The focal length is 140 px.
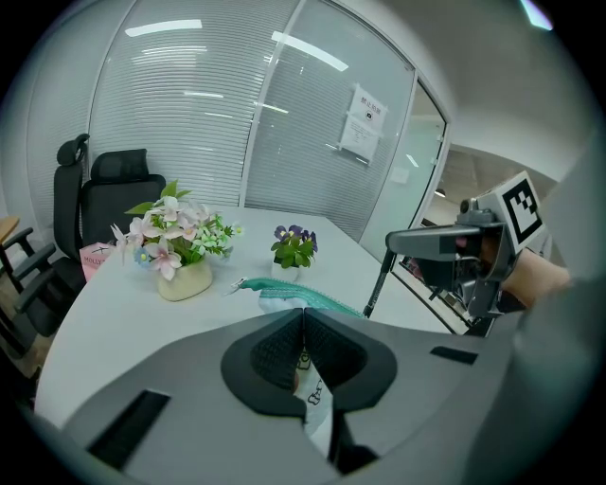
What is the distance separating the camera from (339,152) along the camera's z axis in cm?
85.8

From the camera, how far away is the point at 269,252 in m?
0.469

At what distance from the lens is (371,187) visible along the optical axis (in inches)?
43.33

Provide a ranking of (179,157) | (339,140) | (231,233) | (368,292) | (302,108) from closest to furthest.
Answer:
(231,233)
(368,292)
(179,157)
(302,108)
(339,140)

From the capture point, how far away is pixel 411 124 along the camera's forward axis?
960mm

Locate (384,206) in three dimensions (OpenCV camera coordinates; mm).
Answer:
(818, -342, 1280)

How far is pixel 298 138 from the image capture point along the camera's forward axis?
733 mm

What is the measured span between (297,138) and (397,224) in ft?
4.852

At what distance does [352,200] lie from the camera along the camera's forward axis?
109.5cm

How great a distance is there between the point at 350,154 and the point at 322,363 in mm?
1114

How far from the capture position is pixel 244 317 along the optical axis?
0.251m

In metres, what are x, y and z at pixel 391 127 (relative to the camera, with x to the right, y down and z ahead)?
(0.726, -0.922, 0.868)

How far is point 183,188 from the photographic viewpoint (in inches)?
24.37

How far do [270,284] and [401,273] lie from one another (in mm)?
2613

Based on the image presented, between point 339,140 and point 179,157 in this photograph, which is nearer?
point 179,157

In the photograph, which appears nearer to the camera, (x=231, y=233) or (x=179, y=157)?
(x=231, y=233)

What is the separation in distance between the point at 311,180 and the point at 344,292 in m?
0.745
